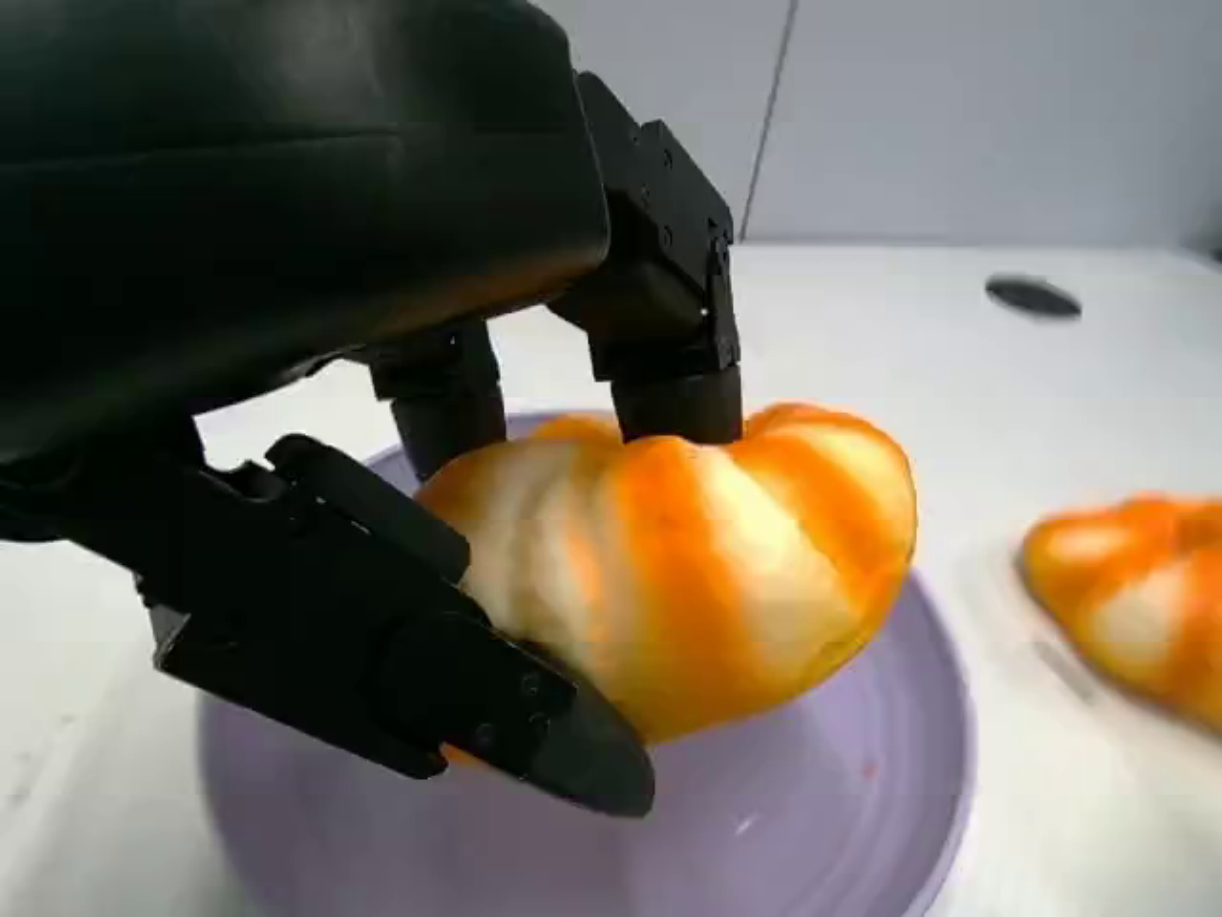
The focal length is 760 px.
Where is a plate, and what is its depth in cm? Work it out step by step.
Location: (821, 807)
Endpoints: (231, 862), (971, 737)
Apparent span = sqrt((971 - 231)^2 + (862 - 737)^2) = 750 px
True span: about 17.2 cm
Depth = focal length * true span / apparent span = 760 * 17.2 / 750 = 17.4 cm
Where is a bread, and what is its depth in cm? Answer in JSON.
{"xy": [1127, 574], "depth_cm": 22.9}
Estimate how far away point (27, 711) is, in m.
0.197
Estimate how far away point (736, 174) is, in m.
0.424
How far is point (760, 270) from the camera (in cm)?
44.3
